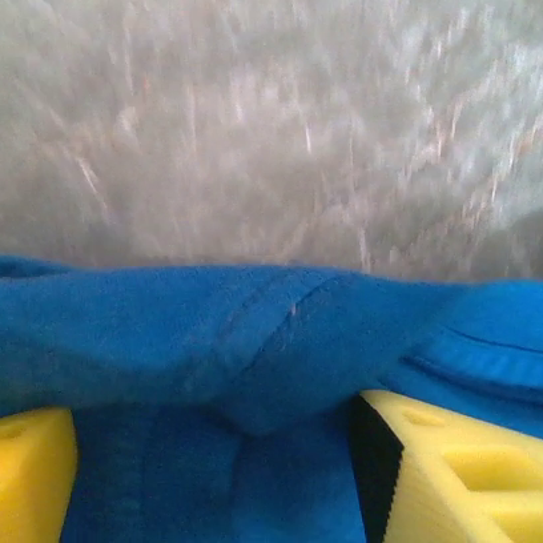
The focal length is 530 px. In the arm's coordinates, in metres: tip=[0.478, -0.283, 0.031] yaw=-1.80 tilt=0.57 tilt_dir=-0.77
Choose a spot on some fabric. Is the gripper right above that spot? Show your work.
Fabric: pixel (205, 379)
Where the gripper would land: (209, 417)
Offset right in the picture ≈ -0.002 m
Offset up in the picture ≈ 0.008 m
Picture right, in the arm's axes = (cos(yaw), sin(yaw)) = (cos(-1.80), sin(-1.80)) = (-0.227, -0.974)
Picture up, in the arm's axes = (-sin(yaw), cos(yaw)) = (0.974, -0.227)
Move = offset right × picture right + offset up × picture up = -0.002 × (-0.227, -0.974) + 0.008 × (0.974, -0.227) = (0.008, 0.000) m
Goal = tip + move = (0.478, -0.283) + (0.008, 0.000) = (0.486, -0.283) m
Distance to move = √(0.008² + 0.000²) = 0.008 m
Lined up (within 0.02 m)? 0.008 < 0.02, so yes
